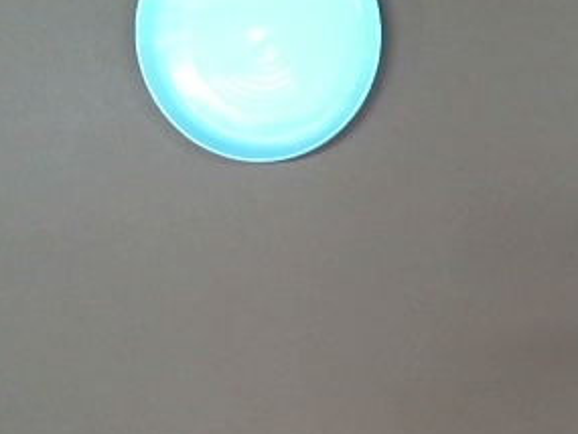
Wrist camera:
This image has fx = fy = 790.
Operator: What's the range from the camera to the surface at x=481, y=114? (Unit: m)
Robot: Around 0.606 m
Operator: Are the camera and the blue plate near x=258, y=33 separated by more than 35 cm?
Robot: Yes
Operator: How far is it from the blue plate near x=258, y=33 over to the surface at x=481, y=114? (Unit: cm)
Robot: Around 18.1 cm
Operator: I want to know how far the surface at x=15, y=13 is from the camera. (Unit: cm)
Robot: Around 65.2 cm
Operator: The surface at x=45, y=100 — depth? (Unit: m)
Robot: Around 0.656 m
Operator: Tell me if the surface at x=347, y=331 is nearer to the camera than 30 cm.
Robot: No
